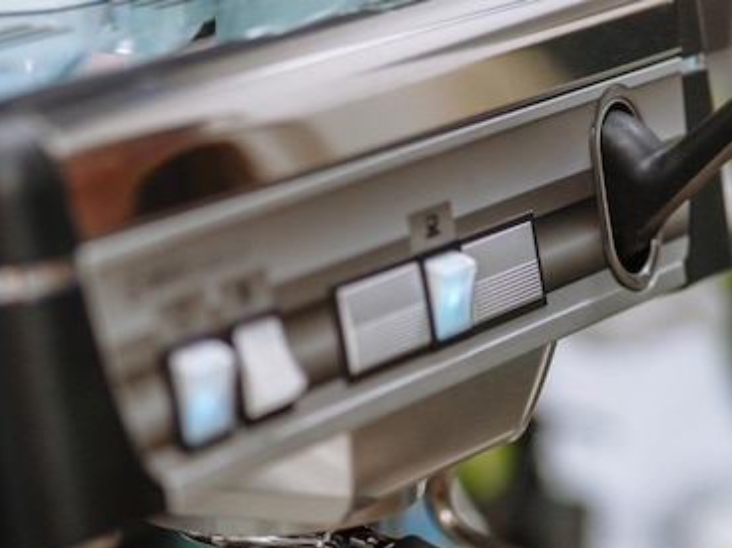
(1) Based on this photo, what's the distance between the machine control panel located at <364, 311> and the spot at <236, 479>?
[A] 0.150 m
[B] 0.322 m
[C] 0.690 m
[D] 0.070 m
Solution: D
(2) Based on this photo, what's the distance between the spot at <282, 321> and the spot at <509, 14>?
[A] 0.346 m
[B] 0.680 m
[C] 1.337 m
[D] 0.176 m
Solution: D
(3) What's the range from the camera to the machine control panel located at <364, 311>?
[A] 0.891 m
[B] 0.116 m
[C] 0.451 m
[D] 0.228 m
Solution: A
